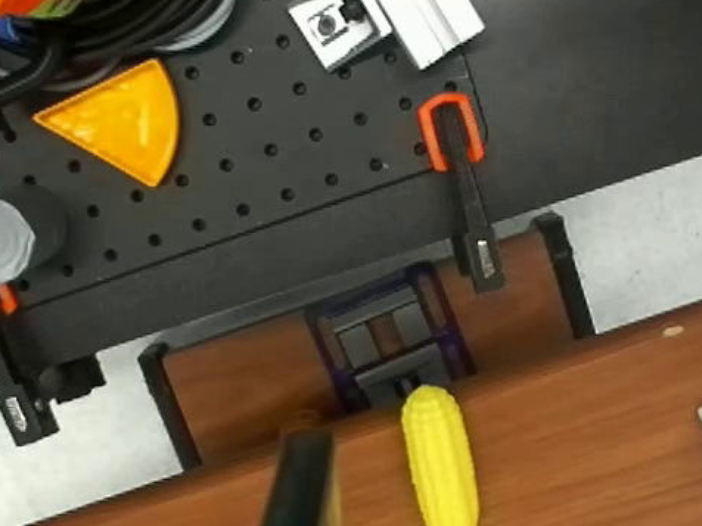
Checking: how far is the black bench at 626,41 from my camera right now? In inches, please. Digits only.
23.1
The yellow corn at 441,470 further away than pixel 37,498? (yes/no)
No.
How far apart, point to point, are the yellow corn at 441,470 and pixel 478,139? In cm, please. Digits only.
17.9
